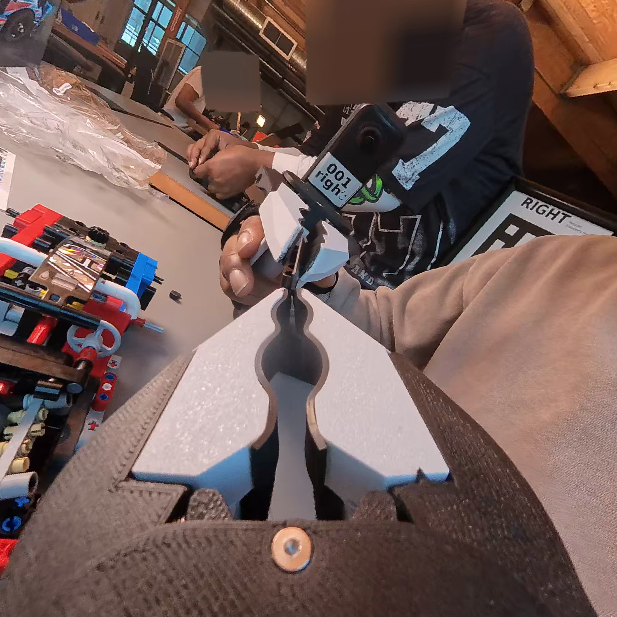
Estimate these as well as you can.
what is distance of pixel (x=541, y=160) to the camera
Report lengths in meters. approx. 4.213 meters
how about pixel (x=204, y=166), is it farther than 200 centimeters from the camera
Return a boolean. false
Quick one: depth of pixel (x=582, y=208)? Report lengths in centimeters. approx. 66.1 centimeters
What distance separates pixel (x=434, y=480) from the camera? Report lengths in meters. approx. 0.064 meters
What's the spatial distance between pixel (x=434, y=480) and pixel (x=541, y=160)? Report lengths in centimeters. approx. 530.7 centimeters
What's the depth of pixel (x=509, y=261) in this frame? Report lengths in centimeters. approx. 36.3 centimeters
